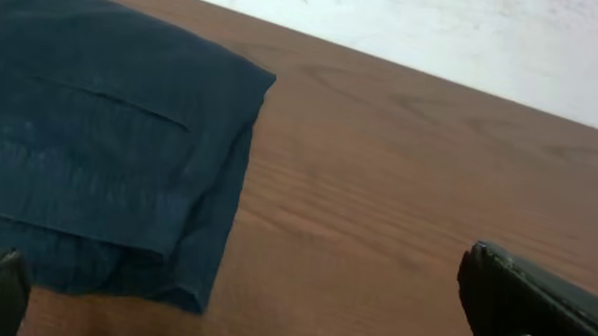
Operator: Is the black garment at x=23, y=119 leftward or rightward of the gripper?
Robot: left
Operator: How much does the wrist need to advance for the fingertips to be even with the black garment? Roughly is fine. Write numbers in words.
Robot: seventeen centimetres
